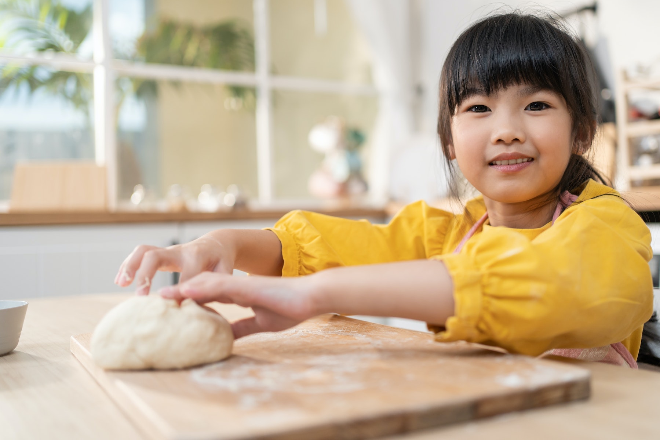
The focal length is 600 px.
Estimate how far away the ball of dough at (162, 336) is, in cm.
53.7
